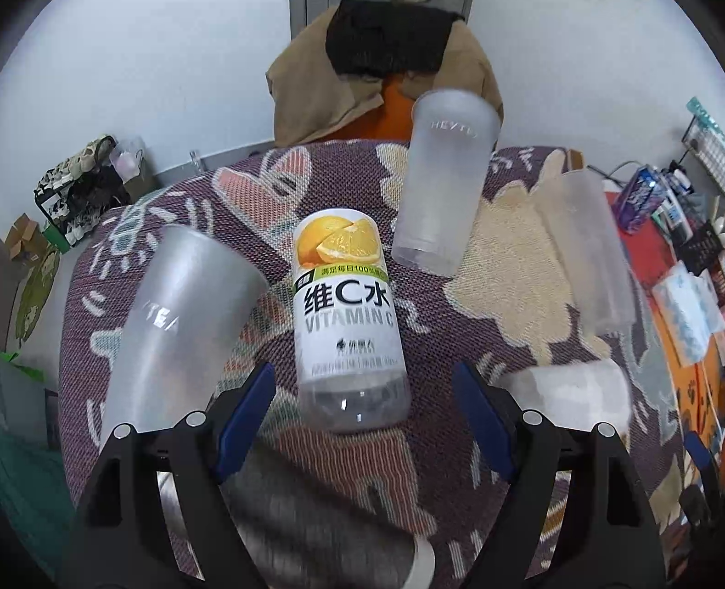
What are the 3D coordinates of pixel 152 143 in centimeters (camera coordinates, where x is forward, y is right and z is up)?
(103.1, -112.7, 79.9)

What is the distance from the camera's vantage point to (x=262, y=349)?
19.2cm

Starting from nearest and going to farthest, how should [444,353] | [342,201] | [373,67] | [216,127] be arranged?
[444,353] < [342,201] < [373,67] < [216,127]

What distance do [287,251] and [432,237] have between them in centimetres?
11.9

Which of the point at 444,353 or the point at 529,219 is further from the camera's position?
the point at 529,219

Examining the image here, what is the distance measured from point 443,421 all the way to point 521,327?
0.104m

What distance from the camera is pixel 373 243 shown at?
173 mm

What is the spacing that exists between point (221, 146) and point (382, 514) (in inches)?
64.93

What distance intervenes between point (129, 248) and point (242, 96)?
4.299ft

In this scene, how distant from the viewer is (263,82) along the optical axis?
1015 millimetres

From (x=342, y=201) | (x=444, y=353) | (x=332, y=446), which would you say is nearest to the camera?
(x=332, y=446)

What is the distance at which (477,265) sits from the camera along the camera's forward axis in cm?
23.7

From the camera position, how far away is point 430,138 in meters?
0.200

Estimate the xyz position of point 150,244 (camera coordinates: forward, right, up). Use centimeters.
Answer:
(20.0, -19.1, 4.4)

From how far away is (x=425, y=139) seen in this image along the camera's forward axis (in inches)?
7.94

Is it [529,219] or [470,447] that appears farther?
[529,219]

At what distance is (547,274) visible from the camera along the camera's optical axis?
235mm

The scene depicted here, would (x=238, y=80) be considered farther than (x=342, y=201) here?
Yes

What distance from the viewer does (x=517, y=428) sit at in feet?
0.226

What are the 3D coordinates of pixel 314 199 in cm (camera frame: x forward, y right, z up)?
(23.6, -4.2, 8.3)

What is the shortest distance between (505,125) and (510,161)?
112.1 centimetres

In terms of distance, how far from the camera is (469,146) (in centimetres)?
20.1

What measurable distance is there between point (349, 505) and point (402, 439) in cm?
6.4
